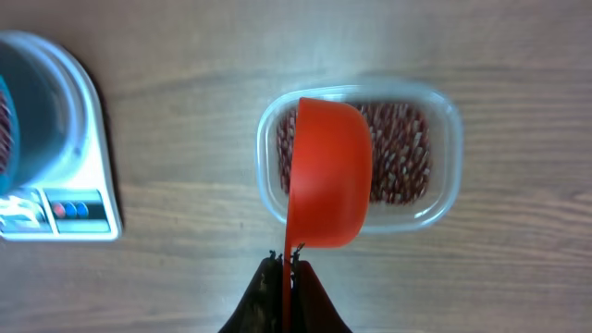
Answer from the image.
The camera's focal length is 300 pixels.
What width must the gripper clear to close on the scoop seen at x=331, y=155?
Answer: roughly 2.8 cm
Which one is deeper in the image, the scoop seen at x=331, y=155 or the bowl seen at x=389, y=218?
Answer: the bowl
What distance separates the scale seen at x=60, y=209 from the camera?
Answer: roughly 33.3 cm
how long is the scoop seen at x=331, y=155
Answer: roughly 5.4 cm
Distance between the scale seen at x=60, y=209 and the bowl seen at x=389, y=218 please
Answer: roughly 35.2 cm
